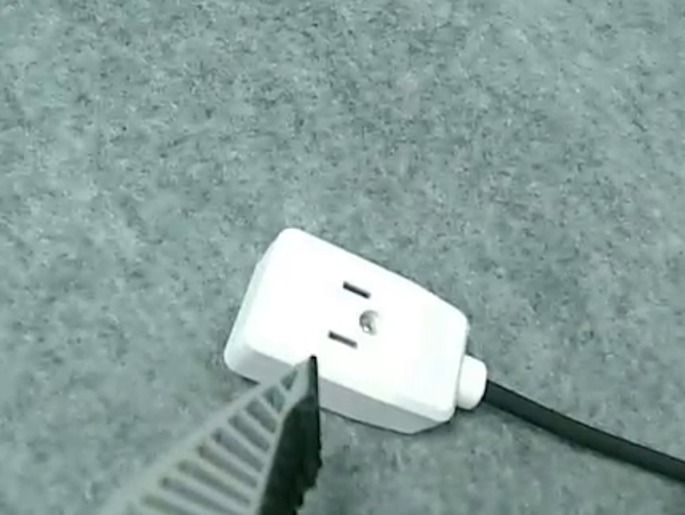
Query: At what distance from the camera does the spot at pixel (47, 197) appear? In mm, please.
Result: 164
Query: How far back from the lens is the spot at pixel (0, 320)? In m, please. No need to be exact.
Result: 0.15
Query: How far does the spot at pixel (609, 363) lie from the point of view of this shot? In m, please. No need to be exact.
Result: 0.18
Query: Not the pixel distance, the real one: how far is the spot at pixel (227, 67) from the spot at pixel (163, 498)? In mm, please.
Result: 130
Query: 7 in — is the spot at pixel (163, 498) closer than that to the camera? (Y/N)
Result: Y
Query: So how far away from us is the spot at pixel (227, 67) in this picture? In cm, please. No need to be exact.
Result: 19
